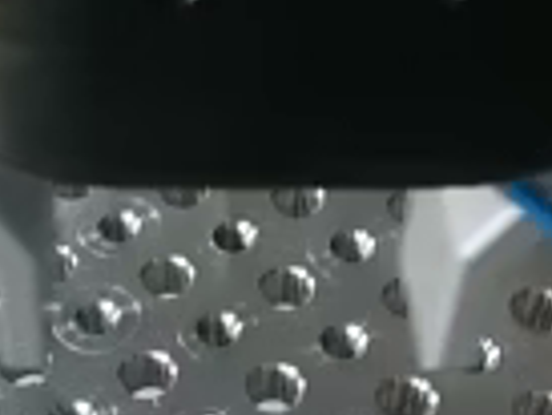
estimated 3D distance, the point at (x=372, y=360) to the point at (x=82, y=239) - 5.5 centimetres
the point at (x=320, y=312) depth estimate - 20.0 centimetres
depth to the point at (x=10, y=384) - 19.0 centimetres
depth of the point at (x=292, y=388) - 19.4 centimetres
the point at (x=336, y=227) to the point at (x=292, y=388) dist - 3.3 centimetres
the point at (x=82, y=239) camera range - 21.1 centimetres
